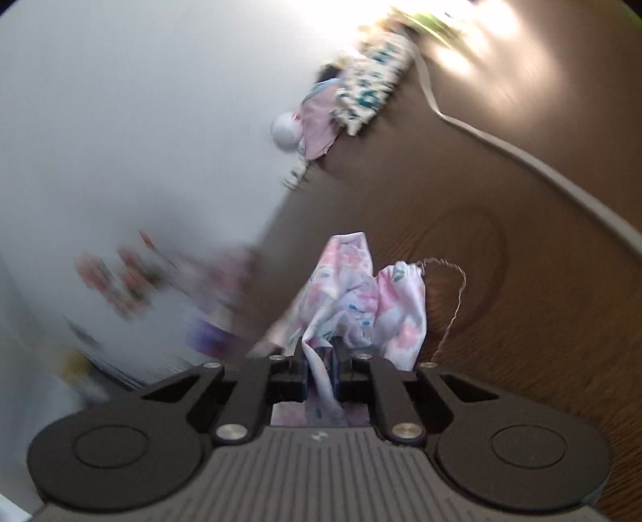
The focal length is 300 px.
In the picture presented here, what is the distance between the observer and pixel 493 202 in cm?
12.9

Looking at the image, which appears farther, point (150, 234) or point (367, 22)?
point (150, 234)

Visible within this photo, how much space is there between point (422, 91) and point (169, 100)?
67.2cm

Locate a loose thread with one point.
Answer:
(458, 297)

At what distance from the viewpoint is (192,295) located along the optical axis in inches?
39.59

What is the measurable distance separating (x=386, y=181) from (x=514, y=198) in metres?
0.146

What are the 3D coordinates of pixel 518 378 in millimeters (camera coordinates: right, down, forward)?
(69, 36, 85)

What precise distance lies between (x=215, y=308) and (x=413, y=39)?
842 millimetres

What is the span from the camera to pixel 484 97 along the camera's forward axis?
160 millimetres

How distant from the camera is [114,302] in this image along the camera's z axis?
3.226 ft

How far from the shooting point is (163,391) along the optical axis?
0.070 metres

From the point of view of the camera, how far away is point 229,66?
55.0 centimetres

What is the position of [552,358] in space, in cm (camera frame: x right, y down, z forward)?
(7.6, 2.7, 7.6)

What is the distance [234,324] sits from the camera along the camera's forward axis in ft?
2.165

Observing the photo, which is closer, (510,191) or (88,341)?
(510,191)

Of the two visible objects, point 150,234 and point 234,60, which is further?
point 150,234

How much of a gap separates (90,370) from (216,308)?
262.1 cm

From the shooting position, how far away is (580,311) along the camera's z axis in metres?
0.071
